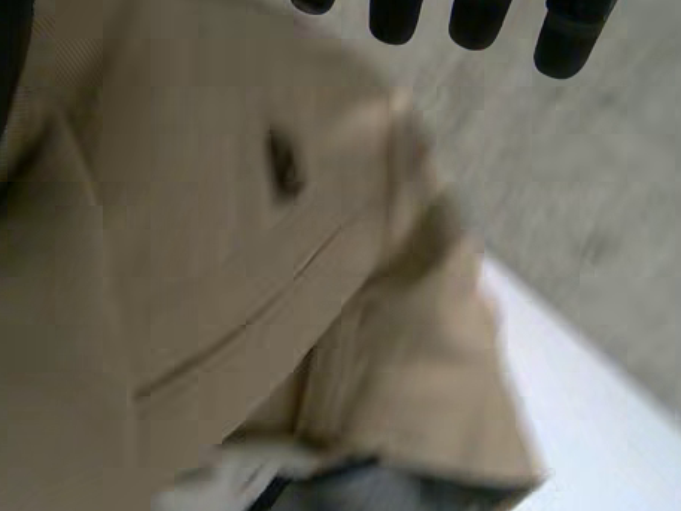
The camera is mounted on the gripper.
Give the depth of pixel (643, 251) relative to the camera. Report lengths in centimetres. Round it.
About 51 cm.
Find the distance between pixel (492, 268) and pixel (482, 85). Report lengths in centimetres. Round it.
About 17 cm.
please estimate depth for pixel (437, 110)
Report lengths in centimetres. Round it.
About 57 cm.
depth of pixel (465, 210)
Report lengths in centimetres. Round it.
About 57 cm.
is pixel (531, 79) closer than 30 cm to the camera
No.
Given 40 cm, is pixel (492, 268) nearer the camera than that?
No.
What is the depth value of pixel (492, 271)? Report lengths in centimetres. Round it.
About 55 cm.
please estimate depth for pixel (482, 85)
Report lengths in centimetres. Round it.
About 55 cm.
